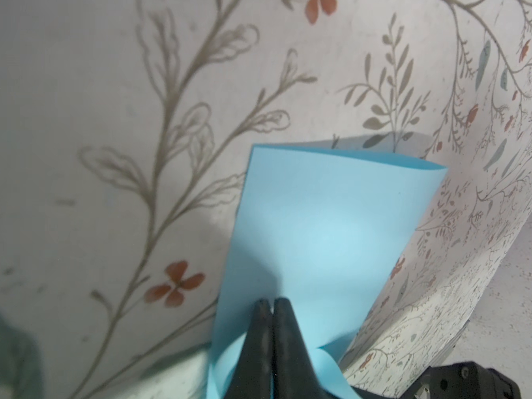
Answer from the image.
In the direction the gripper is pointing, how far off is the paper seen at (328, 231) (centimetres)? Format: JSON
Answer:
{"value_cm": 1.3}
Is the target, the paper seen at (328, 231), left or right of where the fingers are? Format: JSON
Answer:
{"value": "right"}
